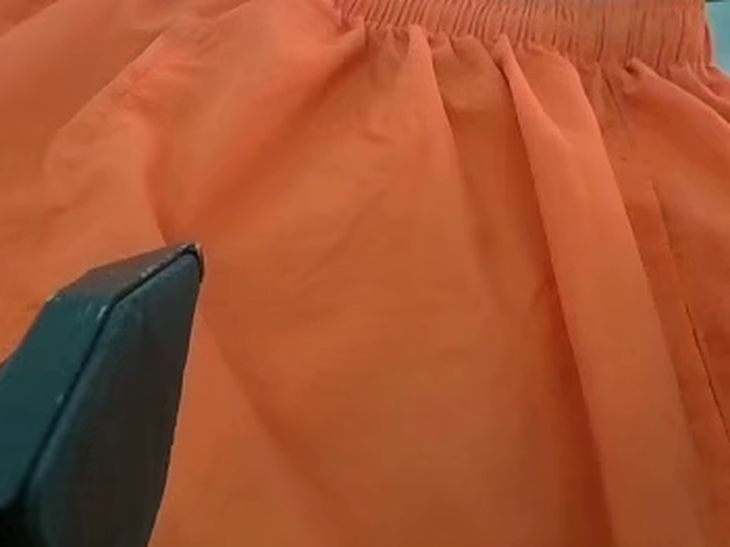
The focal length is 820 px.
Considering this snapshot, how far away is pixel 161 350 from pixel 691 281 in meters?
0.12

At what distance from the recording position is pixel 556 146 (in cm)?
19.7

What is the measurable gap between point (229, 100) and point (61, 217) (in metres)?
0.06

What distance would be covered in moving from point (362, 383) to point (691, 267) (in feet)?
0.25

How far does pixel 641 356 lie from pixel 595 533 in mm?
35

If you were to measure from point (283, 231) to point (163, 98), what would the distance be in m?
0.07

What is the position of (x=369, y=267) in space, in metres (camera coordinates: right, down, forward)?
(0.001, -0.002, 0.186)

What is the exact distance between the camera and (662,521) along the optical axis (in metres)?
0.14

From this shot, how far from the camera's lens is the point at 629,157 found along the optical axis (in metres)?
0.21

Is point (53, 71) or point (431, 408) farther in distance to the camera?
point (53, 71)

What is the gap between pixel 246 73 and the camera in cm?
23.2

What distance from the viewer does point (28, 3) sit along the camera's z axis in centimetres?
27.8

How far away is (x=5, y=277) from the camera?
0.629ft

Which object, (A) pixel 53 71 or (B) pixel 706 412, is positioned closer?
(B) pixel 706 412

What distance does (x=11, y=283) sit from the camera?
0.620 feet

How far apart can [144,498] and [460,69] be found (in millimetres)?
187

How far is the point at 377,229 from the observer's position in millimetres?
193

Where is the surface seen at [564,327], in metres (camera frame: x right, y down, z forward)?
(0.042, 0.011, 0.171)

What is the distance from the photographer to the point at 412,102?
0.22m

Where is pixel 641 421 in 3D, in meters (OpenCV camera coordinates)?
(0.050, 0.027, 0.147)
